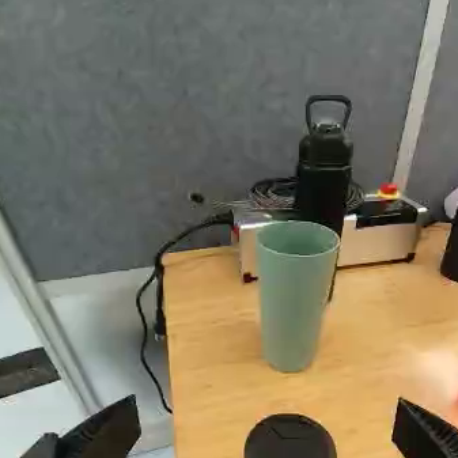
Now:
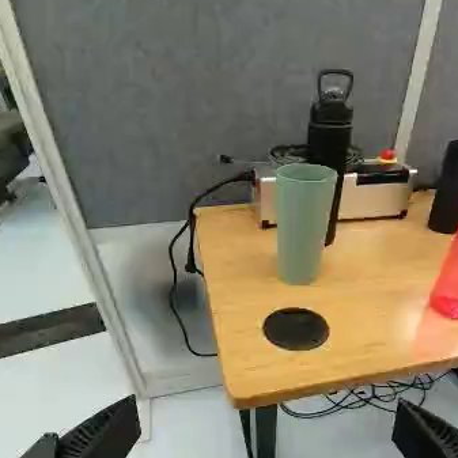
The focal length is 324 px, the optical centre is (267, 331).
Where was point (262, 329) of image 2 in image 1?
[243, 456]
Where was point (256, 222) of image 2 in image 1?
[236, 273]
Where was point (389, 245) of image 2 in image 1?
[398, 301]
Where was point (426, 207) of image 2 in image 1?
[437, 249]
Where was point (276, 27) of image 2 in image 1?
[253, 43]
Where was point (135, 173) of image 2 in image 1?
[90, 216]
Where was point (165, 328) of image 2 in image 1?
[138, 382]
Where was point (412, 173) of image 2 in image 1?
[421, 211]
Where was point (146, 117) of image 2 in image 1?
[99, 152]
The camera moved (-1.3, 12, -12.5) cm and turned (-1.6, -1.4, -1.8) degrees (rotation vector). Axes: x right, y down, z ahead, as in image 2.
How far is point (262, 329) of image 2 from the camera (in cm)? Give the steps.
Same point in image 1: (243, 456)
Lens distortion: small
With the camera's turn undone = (243, 456) rotated by (1.6, 1.4, 1.8) degrees = (247, 445)
Shift in y = 445 - 329 = 116 px
Pixels from centre = 445 - 331 = 114 px
Depth = (focal length * move down - pixels from centre * move ahead) / shift = (324 * 12 - 114 * (-12.5)) / 116 = (3888 - (-1425)) / 116 = 5313 / 116 = 45.8 cm
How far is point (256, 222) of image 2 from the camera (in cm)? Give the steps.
Same point in image 1: (236, 273)
Lens distortion: small
With the camera's turn undone = (236, 273) rotated by (1.6, 1.4, 1.8) degrees = (246, 263)
Shift in y = 263 - 222 = 41 px
Pixels from centre = 263 - 331 = -68 px
Depth = (focal length * move down - pixels from centre * move ahead) / shift = (324 * 12 - (-68) * (-12.5)) / 41 = (3888 - 850) / 41 = 3038 / 41 = 74.1 cm
